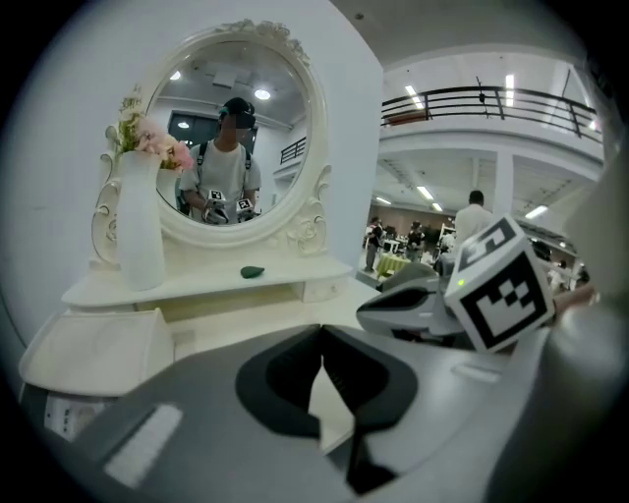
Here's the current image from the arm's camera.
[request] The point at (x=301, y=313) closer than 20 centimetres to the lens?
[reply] Nope.
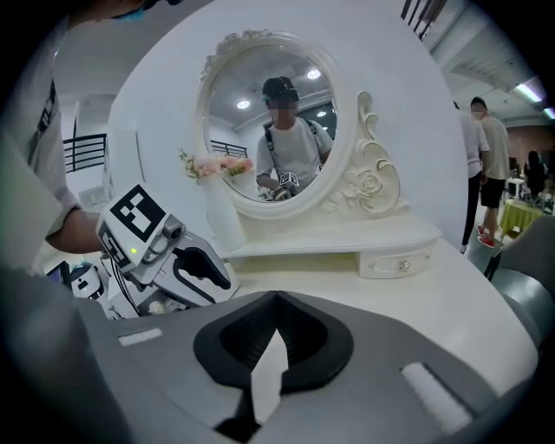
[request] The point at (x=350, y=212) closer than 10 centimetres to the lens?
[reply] Nope.
